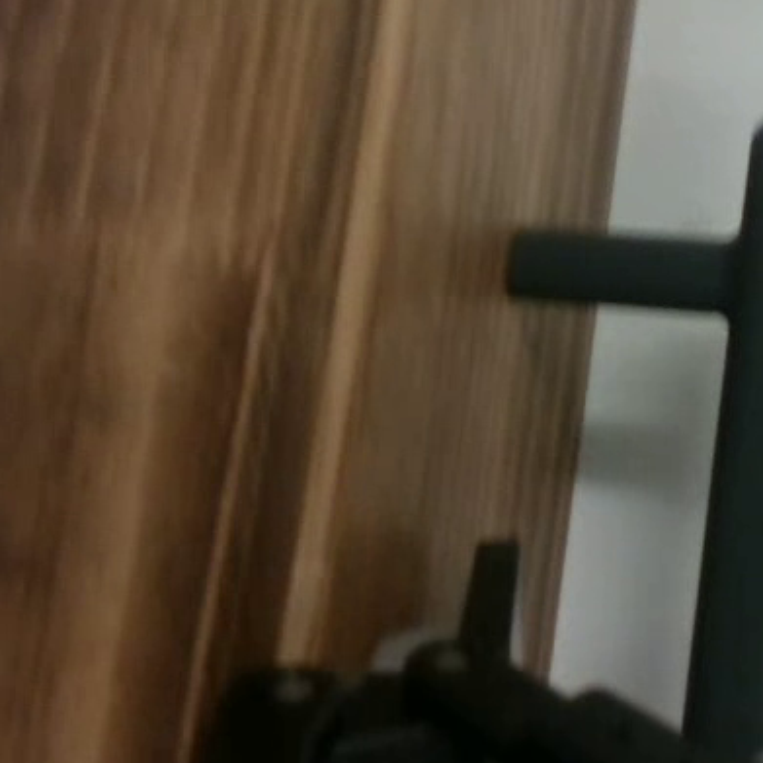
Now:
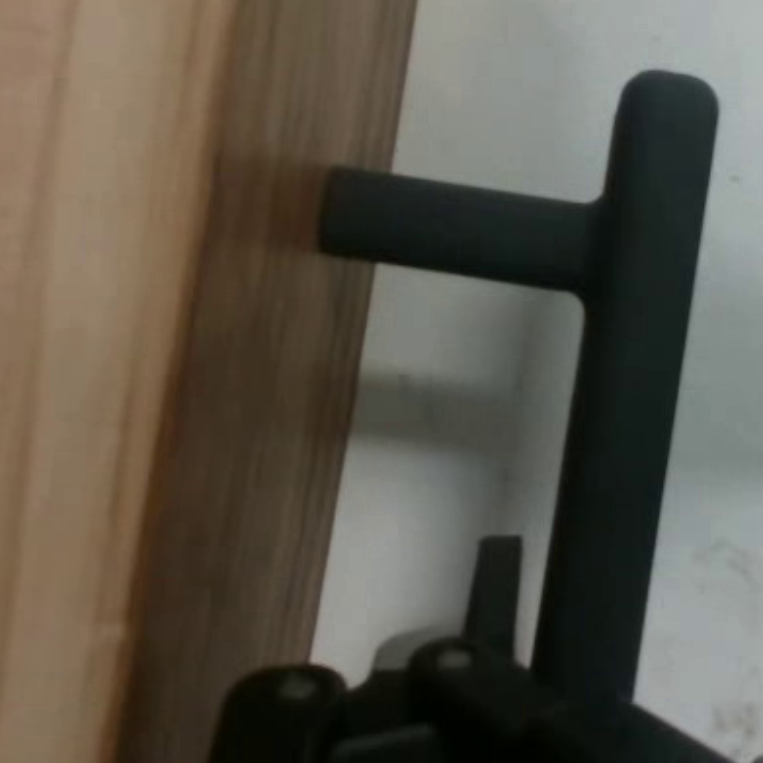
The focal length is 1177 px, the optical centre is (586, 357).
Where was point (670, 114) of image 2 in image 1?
moved
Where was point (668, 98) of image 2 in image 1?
moved
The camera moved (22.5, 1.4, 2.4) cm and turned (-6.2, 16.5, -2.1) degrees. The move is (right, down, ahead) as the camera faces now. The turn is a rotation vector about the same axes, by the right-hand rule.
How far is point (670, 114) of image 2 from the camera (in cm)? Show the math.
Same point in image 1: it moved, so can't triangulate
Depth ≈ 16.0 cm
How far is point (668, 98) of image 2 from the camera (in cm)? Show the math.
Same point in image 1: it moved, so can't triangulate
Depth ≈ 16.0 cm
